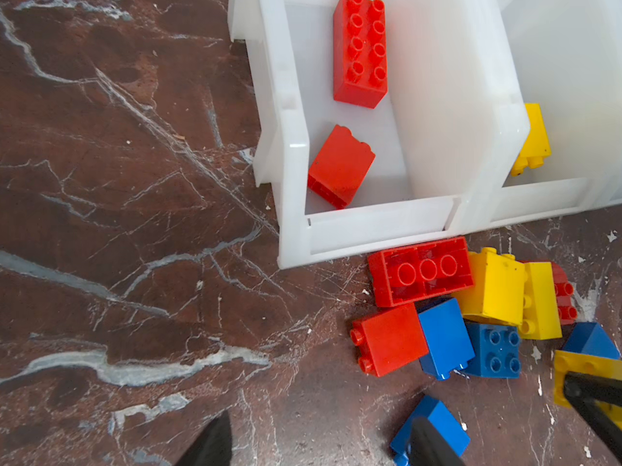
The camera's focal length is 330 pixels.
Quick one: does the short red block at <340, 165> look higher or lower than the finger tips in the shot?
higher

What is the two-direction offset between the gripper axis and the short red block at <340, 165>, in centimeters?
1.5 cm right; 4.0 cm up

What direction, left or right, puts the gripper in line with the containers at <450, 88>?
right

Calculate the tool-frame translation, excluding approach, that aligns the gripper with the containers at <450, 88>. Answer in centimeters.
7.8 cm right; 8.1 cm up

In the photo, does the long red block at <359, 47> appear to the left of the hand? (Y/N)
N

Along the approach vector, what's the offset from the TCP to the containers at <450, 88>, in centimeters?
14.6 cm

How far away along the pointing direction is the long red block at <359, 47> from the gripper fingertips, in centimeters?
18.5 cm

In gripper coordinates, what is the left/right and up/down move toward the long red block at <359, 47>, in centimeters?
2.9 cm right; 10.3 cm up

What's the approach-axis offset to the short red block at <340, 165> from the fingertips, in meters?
0.141 m

